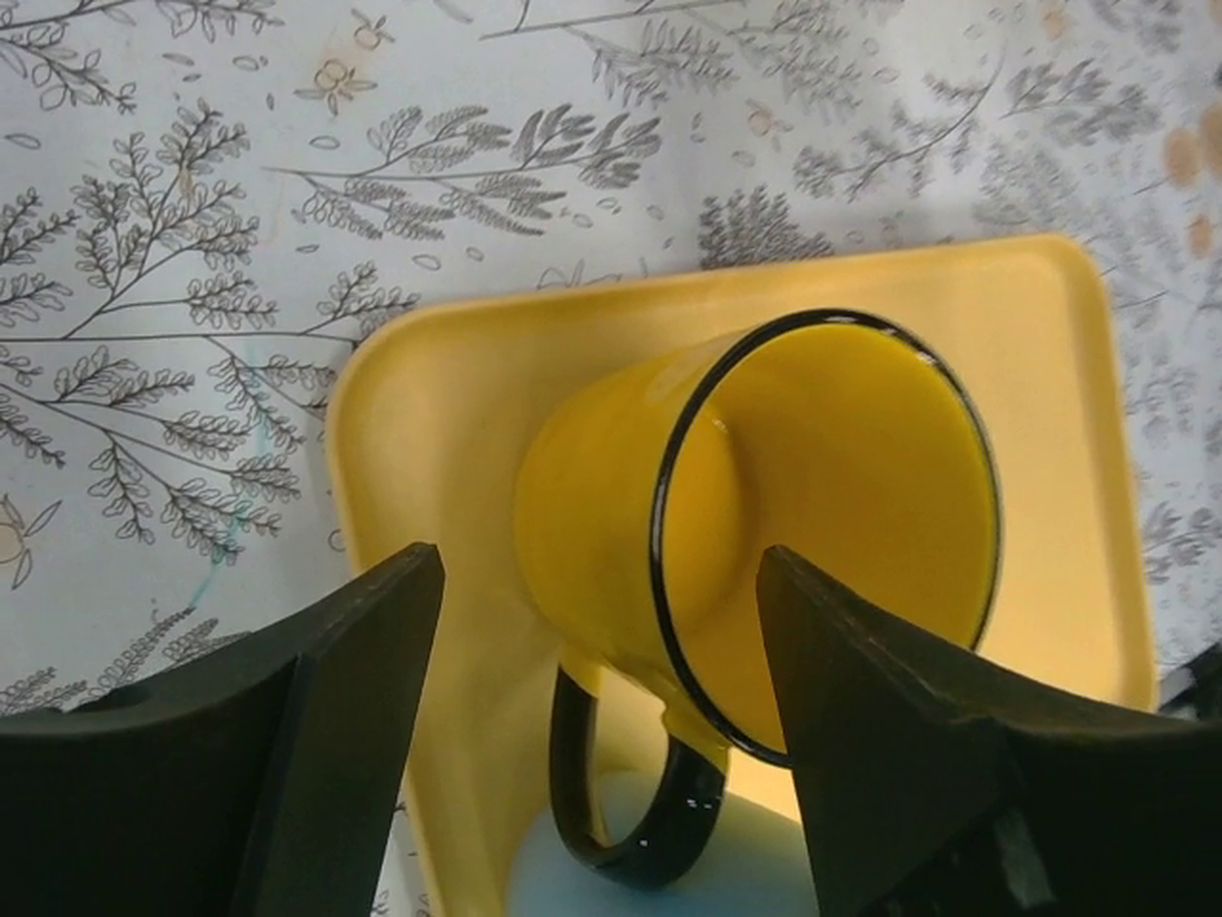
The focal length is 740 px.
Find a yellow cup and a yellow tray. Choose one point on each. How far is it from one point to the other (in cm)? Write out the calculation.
Yellow cup: pixel (812, 430), depth ≈ 19.6 cm
Yellow tray: pixel (447, 392), depth ≈ 19.2 cm
Difference across the image ≈ 9.6 cm
Depth difference = 19.6 - 19.2 = 0.4 cm
Straight-line distance = sqrt(difference across the image^2 + depth difference^2) = sqrt(9.6^2 + 0.4^2) = 9.6 cm
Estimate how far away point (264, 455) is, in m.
0.176
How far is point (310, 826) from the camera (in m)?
0.085
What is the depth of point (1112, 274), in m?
0.327
